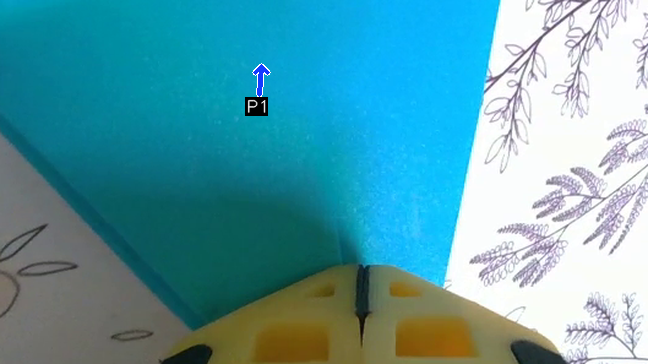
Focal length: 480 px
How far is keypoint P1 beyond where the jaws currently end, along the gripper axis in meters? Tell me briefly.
About 0.006 m along the axis.
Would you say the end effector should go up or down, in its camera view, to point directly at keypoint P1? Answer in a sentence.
It has to go up to point at keypoint P1.
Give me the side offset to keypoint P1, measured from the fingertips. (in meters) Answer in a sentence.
I'd say 0.017 m to the left.
